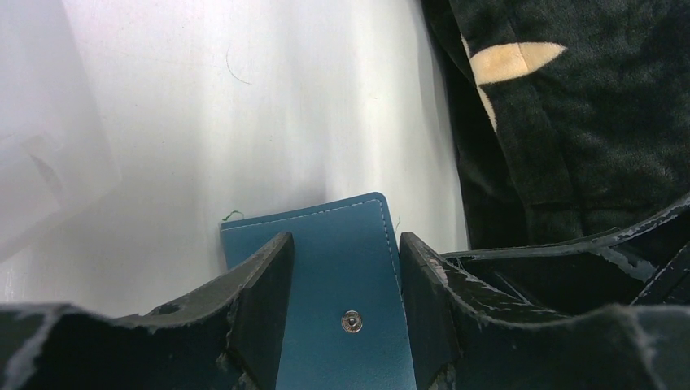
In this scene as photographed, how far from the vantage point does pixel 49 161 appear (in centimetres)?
11.5

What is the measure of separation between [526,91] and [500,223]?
0.123m

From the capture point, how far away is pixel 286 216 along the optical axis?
0.488 ft

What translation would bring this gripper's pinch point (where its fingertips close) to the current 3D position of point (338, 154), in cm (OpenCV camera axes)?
(-0.5, -4.5, 7.5)

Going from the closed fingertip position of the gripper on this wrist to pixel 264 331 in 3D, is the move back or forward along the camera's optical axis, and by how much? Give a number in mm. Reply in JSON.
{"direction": "back", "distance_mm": 52}

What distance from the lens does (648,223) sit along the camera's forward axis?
0.390ft

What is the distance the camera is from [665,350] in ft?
0.100

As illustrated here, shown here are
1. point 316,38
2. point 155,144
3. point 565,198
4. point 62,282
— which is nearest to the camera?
point 62,282

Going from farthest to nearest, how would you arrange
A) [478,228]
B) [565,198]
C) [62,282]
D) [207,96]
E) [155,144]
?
1. [478,228]
2. [565,198]
3. [207,96]
4. [155,144]
5. [62,282]

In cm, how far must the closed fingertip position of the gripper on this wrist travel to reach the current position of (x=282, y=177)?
5.9

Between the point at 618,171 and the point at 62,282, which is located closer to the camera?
the point at 62,282

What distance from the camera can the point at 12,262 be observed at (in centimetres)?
10.5

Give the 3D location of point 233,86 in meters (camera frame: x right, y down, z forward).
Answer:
(-0.058, -0.054, 0.172)

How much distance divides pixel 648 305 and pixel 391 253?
0.288 ft

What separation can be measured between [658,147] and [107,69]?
1.116 ft

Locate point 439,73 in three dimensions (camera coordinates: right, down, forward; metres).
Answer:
(0.092, -0.127, 0.361)

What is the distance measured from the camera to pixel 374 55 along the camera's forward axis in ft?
0.894

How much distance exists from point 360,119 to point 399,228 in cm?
8.6

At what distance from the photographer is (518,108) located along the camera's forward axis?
0.918 feet

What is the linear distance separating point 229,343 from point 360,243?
80 mm

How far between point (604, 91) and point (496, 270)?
0.192 metres

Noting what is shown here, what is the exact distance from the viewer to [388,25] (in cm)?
29.5

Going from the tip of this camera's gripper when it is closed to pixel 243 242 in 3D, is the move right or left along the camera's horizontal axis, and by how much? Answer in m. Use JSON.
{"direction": "left", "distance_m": 0.044}

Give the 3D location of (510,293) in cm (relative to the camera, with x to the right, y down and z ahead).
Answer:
(7.4, 4.5, 16.2)

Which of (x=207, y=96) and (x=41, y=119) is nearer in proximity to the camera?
(x=41, y=119)

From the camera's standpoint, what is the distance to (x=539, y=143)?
0.277 metres
